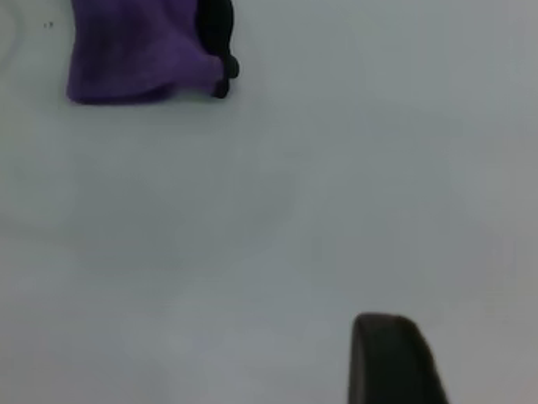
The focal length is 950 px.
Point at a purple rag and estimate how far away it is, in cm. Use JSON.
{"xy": [152, 10], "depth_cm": 57.5}
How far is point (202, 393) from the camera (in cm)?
47.0
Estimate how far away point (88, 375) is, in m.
0.479
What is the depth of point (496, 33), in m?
0.571
